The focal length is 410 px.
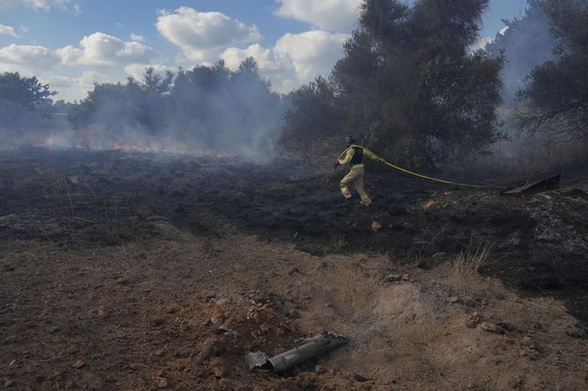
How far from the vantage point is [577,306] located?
4562 millimetres

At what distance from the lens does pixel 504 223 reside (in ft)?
24.5

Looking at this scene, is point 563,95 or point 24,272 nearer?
point 24,272

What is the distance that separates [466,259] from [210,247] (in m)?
4.19

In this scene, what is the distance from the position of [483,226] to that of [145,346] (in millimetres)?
6298

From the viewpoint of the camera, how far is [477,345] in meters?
3.66

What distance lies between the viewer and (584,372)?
327 centimetres

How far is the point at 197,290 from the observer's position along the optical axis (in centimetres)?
525

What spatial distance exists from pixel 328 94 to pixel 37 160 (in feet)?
47.3

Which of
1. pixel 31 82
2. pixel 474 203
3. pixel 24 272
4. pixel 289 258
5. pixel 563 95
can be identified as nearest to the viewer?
pixel 24 272

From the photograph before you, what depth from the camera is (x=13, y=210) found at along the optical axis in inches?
353

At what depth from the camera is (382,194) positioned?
11500 mm

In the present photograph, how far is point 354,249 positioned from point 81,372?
4.78 meters

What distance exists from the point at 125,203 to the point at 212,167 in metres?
9.35

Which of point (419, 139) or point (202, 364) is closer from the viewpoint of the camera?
point (202, 364)

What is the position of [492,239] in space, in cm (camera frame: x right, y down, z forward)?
(342, 75, 697)

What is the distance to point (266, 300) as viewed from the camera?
196 inches

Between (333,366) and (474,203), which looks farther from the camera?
(474,203)

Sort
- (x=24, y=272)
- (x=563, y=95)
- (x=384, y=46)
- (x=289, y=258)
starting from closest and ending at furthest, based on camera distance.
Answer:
(x=24, y=272) < (x=289, y=258) < (x=563, y=95) < (x=384, y=46)

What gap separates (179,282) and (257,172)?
42.7ft

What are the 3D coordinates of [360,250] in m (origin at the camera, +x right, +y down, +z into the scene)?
(1.17, 0.97, 7.08)

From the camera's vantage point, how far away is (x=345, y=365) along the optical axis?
3734mm

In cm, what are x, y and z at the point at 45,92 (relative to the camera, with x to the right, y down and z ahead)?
(-2318, -963, 3784)
